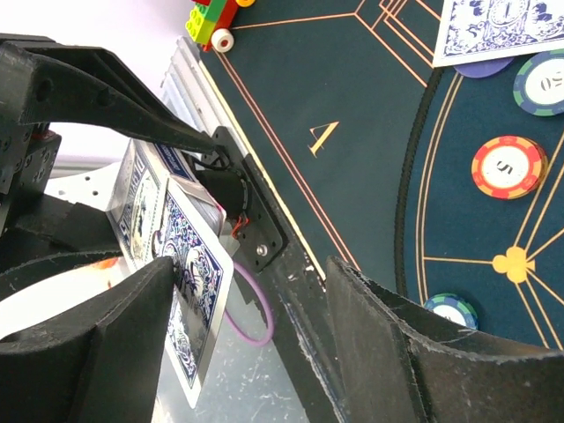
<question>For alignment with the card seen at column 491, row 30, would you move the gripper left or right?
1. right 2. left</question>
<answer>1</answer>
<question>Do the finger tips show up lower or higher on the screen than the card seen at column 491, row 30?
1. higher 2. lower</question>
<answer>2</answer>
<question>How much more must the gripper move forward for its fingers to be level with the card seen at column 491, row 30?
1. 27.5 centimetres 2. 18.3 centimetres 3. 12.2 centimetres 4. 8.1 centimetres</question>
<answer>2</answer>
